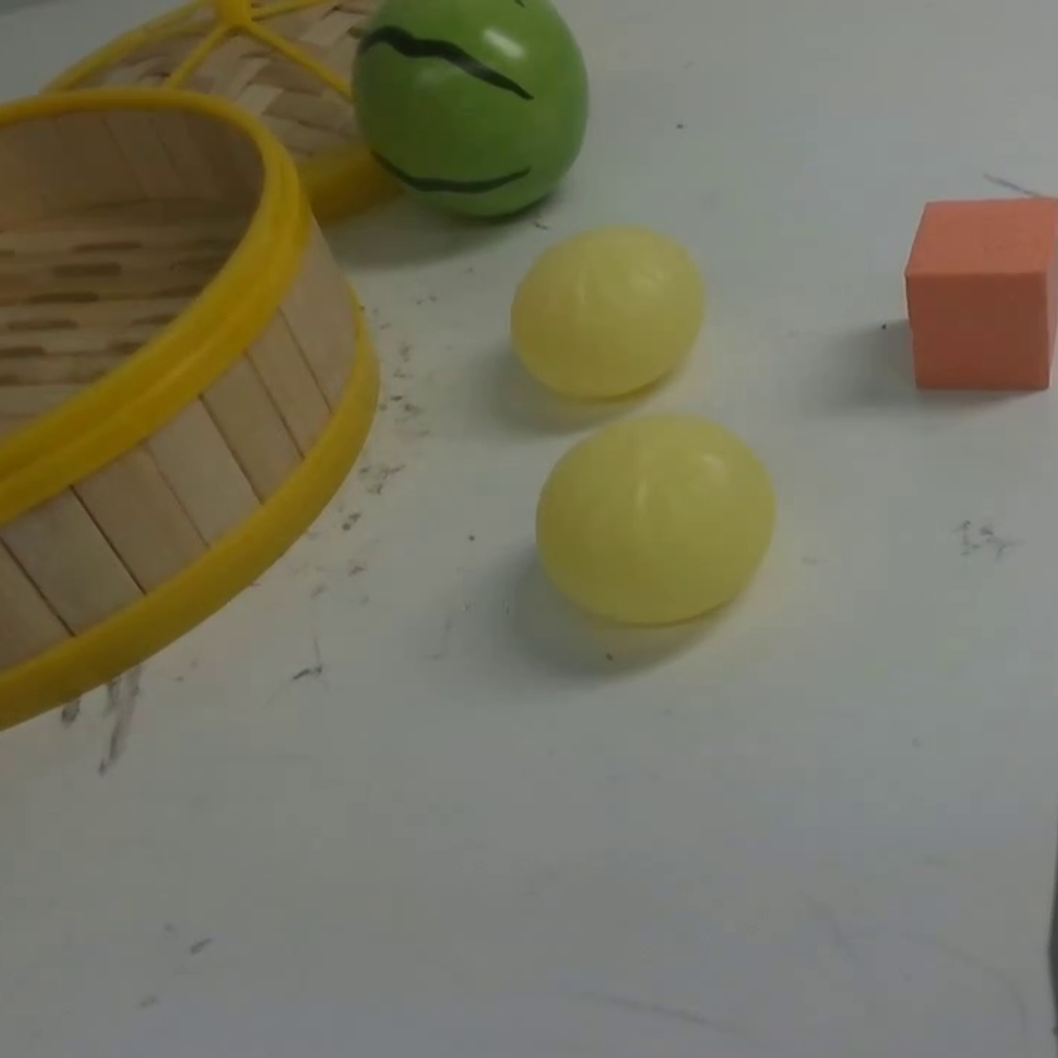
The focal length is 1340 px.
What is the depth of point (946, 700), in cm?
27.4
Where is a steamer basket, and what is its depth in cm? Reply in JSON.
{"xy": [53, 548], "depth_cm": 30.3}
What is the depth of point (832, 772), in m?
0.267
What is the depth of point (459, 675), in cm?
30.6
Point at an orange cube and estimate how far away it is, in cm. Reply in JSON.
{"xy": [984, 256], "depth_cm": 32.0}
